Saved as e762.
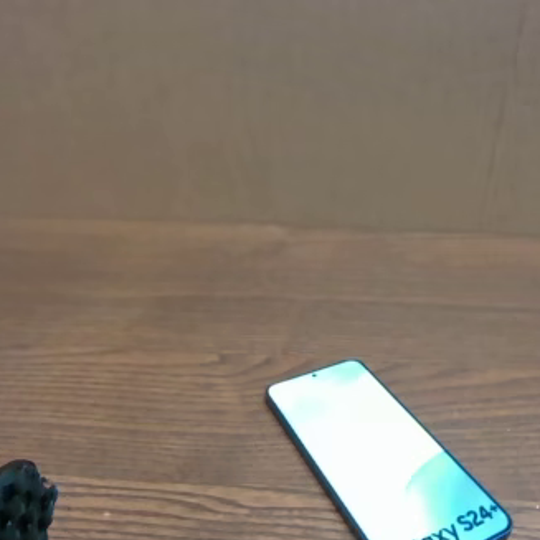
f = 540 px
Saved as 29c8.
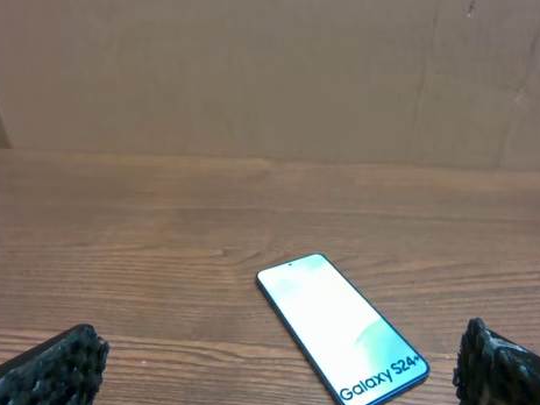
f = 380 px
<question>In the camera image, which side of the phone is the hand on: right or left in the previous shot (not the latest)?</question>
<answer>left</answer>
